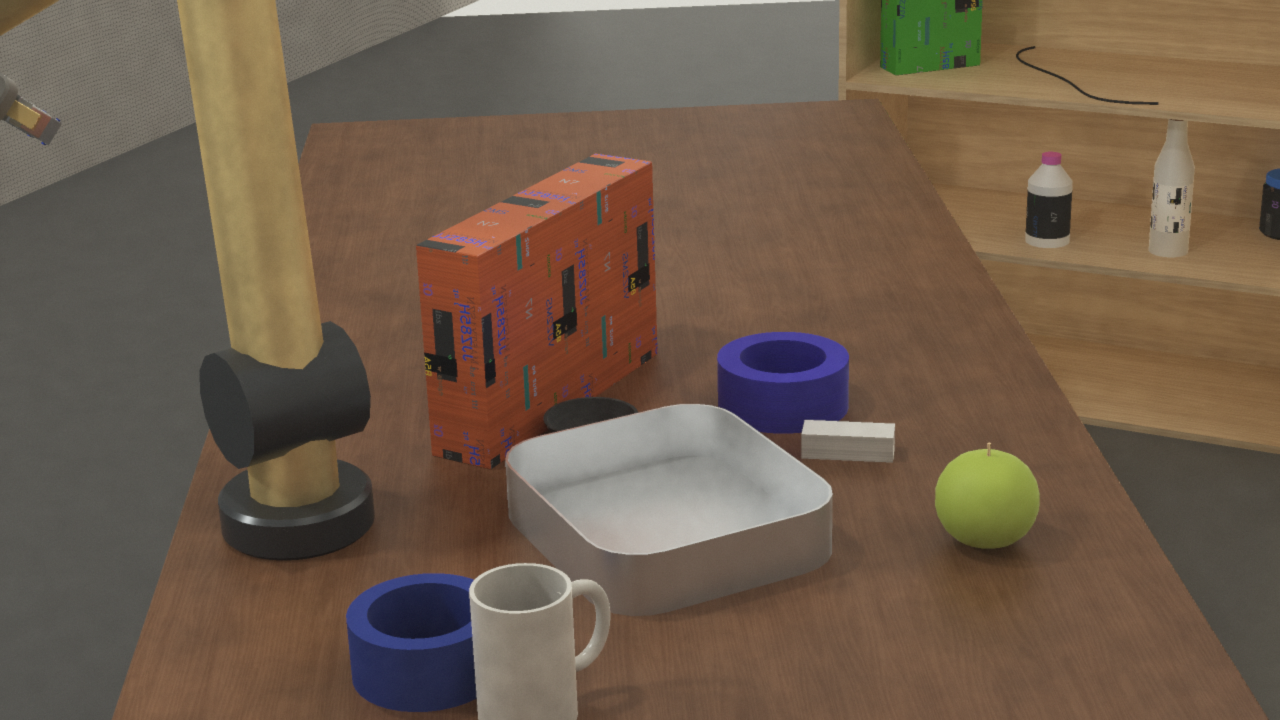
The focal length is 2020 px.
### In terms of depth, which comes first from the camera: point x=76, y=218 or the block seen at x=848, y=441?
block seen at x=848, y=441

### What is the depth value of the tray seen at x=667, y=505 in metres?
1.61

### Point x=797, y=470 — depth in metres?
1.57

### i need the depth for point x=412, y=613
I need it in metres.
1.42

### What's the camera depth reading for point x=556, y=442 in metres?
1.64

